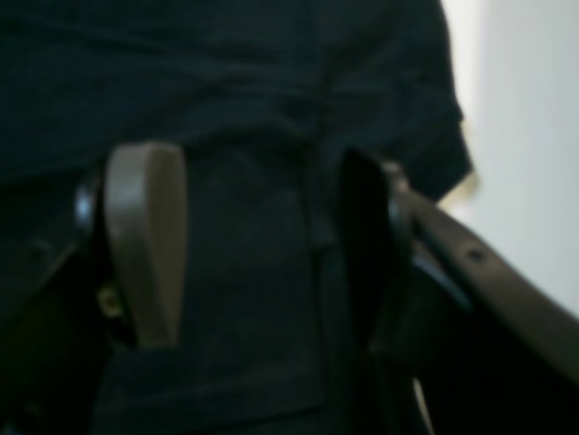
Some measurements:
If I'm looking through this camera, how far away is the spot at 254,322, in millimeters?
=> 200 mm.
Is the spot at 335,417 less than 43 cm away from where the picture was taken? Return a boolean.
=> True
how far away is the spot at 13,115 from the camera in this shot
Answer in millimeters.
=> 193 mm.
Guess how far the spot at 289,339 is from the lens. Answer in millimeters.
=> 202 mm.
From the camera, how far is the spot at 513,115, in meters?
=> 0.252 m.
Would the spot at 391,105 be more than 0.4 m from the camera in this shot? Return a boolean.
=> False
